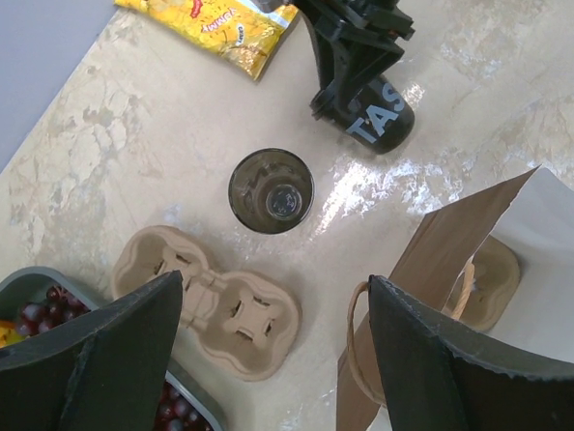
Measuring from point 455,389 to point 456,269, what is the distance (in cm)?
14.6

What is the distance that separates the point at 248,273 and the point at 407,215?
20.3cm

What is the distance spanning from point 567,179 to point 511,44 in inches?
6.98

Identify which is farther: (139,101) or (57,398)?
(139,101)

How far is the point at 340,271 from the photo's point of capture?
1.509 feet

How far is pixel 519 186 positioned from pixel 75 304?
0.473m

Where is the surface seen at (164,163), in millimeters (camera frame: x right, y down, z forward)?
(-163, -69, 507)

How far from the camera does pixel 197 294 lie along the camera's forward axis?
0.407 m

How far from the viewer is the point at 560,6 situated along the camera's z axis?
17.74 inches

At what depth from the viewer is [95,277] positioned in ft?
1.660

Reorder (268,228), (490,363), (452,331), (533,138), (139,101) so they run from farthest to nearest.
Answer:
(139,101), (533,138), (268,228), (452,331), (490,363)

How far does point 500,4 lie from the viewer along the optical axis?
0.462m

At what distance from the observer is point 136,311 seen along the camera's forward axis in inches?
4.05

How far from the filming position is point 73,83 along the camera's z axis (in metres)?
0.539

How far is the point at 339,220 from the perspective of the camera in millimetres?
466

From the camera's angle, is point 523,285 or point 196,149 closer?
point 523,285

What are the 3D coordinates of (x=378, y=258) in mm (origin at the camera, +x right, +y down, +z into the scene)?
(111, 52, 455)

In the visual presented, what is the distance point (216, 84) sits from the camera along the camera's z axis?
50.7 cm

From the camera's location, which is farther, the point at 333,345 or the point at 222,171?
the point at 222,171

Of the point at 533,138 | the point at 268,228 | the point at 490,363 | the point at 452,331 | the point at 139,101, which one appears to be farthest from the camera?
the point at 139,101

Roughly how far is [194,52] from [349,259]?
0.347m

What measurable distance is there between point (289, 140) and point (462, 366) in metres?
0.437

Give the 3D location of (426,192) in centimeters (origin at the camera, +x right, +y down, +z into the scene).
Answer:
(17.0, -2.8, 45.4)
